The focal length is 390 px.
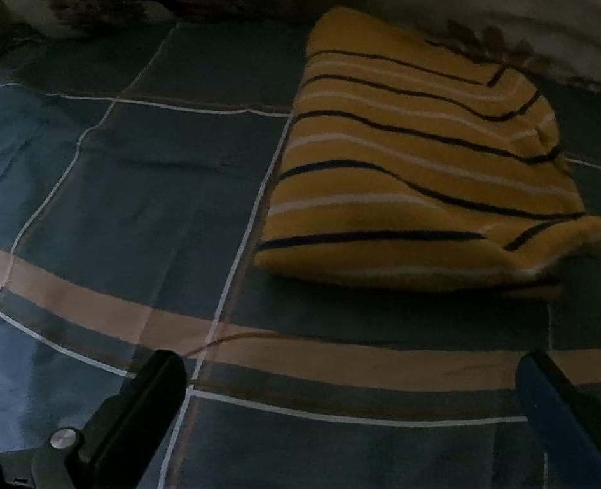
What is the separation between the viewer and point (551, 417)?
0.078 m

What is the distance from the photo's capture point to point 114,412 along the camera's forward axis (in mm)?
82

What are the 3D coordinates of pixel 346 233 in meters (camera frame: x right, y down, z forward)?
(0.025, -0.006, 0.211)

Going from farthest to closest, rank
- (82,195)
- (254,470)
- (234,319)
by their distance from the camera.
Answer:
(82,195) → (234,319) → (254,470)

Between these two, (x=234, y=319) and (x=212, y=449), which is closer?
(x=212, y=449)

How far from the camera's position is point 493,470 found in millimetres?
173

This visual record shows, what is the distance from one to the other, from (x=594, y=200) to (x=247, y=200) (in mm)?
295

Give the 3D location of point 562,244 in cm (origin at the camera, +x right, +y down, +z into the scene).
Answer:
(14.8, 0.1, 18.7)

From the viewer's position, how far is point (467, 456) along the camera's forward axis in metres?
0.180

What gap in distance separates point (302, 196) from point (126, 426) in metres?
0.163

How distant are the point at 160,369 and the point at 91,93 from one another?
36.1 centimetres

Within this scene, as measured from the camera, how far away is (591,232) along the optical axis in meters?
0.182

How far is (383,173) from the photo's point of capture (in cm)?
21.4

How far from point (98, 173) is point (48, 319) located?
126 millimetres

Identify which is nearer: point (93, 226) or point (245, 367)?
point (245, 367)

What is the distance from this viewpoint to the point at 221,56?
1.233 feet

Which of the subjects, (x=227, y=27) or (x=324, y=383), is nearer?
(x=324, y=383)

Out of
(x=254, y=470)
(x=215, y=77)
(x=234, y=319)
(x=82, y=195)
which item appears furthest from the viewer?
(x=215, y=77)

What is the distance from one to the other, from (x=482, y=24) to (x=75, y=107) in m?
0.450

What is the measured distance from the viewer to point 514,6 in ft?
1.050

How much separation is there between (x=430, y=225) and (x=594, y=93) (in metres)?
0.398

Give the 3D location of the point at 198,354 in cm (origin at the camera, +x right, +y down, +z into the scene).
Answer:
(-6.0, 6.3, 21.5)

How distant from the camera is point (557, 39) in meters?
0.339
